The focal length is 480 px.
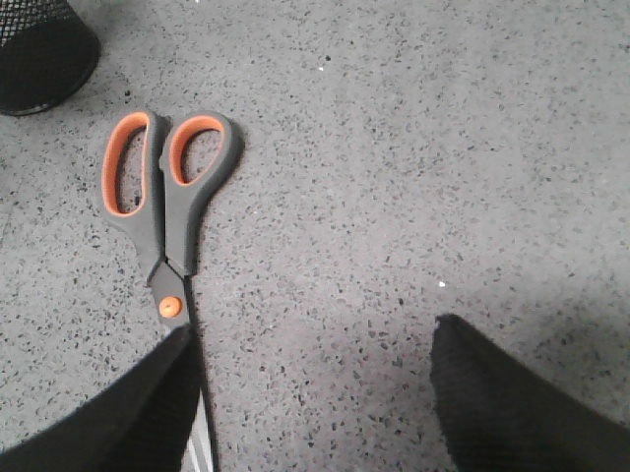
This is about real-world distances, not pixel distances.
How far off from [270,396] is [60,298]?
12.2 centimetres

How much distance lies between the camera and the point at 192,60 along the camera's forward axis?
30.5cm

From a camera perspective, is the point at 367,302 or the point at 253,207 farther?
the point at 253,207

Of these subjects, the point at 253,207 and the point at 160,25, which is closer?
the point at 253,207

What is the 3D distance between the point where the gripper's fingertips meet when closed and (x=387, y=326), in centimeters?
9.9

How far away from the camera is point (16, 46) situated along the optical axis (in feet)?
0.913

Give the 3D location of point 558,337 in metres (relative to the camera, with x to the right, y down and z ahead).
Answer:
(0.097, 0.045, 0.197)

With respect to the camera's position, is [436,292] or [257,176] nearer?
[436,292]

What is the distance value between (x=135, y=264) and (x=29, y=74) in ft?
0.474

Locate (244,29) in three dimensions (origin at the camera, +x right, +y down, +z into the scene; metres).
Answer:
(-0.047, -0.126, 0.309)

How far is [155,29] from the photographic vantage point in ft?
1.061

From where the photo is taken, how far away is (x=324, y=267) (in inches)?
8.97

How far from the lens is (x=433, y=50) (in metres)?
0.273

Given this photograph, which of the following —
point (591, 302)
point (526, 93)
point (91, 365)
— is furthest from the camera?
point (526, 93)

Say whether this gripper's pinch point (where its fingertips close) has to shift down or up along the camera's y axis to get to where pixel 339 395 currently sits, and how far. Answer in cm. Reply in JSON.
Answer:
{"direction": "down", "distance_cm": 3.9}

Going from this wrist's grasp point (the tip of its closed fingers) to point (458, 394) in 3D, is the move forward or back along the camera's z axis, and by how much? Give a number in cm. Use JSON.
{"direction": "back", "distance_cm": 1.8}

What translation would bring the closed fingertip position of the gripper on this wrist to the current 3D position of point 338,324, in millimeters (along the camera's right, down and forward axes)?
(8, 12, 98)

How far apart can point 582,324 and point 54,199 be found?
0.897 ft

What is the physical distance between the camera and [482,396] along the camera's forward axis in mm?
87

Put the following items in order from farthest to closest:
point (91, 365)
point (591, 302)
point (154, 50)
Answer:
point (154, 50) → point (91, 365) → point (591, 302)

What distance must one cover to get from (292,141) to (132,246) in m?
0.101

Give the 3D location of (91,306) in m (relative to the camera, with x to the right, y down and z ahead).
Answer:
(-0.113, 0.040, 0.241)

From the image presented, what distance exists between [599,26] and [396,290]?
183mm

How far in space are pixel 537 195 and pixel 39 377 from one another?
249mm

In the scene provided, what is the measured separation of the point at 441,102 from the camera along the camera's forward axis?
10.10 inches

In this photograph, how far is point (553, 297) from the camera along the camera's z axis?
8.04 inches

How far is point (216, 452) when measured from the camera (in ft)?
0.660
